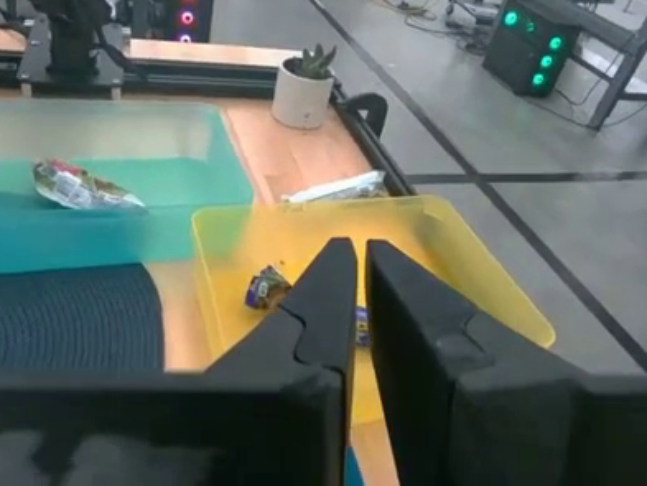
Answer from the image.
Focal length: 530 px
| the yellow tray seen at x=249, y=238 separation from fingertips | 376 mm |
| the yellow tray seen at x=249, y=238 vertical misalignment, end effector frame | 157 mm down |
